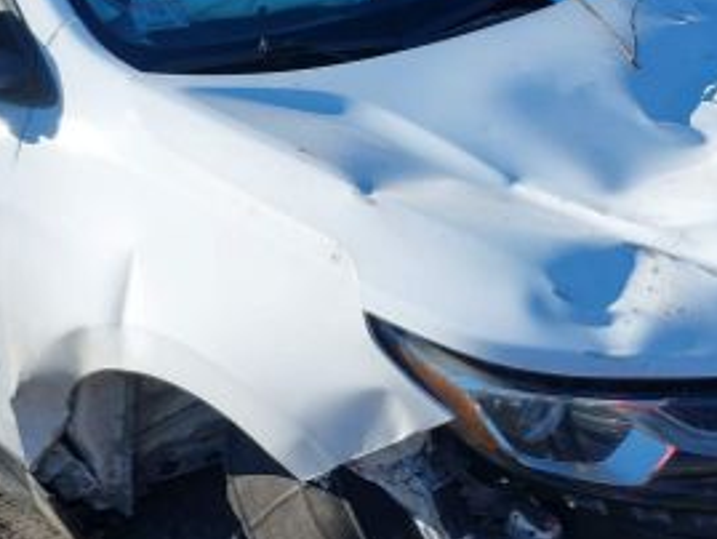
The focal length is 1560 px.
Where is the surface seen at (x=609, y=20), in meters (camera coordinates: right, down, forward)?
(0.56, -0.56, 3.52)

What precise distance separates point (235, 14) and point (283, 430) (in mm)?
1043

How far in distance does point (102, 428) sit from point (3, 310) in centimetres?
32

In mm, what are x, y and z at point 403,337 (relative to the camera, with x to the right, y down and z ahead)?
(73, 110, 2527)

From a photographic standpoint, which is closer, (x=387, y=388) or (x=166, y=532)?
(x=387, y=388)

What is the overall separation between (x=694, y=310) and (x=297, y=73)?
3.36 ft

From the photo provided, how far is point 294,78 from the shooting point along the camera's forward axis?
3.11m

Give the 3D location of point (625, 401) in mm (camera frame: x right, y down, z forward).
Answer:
(417, 206, 2451)

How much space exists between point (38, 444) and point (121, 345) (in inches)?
17.6

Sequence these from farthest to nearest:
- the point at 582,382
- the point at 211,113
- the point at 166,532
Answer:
1. the point at 166,532
2. the point at 211,113
3. the point at 582,382

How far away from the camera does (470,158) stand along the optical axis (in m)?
2.88

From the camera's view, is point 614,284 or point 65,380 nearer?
point 614,284

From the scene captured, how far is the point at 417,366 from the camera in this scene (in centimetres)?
252

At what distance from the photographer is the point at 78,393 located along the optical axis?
3.13 meters

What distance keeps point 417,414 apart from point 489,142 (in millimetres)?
667

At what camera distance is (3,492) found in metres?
3.86

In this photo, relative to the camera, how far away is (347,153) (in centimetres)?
283

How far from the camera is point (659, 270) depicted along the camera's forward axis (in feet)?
8.43

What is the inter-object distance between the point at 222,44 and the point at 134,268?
577mm

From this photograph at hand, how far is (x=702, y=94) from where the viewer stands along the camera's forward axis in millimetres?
3286

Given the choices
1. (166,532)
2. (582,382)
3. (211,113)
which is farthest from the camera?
(166,532)

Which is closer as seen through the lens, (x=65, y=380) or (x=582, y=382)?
(x=582, y=382)

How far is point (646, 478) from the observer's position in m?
2.47
